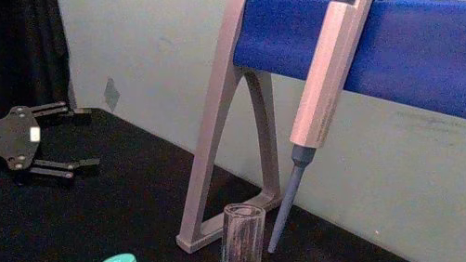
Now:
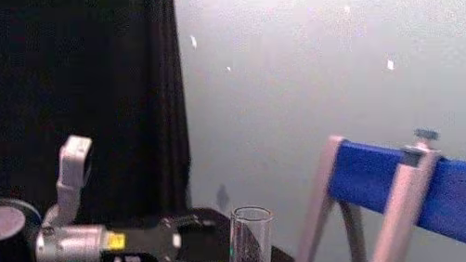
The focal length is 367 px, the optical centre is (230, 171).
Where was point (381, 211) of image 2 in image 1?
[304, 73]
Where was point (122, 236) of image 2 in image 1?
out of view
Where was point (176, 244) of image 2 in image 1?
[35, 140]
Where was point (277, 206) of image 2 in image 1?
[174, 97]
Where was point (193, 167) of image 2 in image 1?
[72, 59]
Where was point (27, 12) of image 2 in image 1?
out of view
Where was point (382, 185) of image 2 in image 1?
[302, 42]
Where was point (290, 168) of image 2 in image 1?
[187, 48]
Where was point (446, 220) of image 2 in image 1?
[380, 78]
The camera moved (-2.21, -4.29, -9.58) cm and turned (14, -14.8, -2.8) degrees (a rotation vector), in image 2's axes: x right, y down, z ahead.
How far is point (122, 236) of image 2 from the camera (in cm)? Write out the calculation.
Match in image 1: out of view, so can't triangulate
Depth by eye ≈ 47.6 cm
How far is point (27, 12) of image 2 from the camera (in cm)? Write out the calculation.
Match in image 1: out of view, so can't triangulate
Depth by eye ≈ 87.9 cm
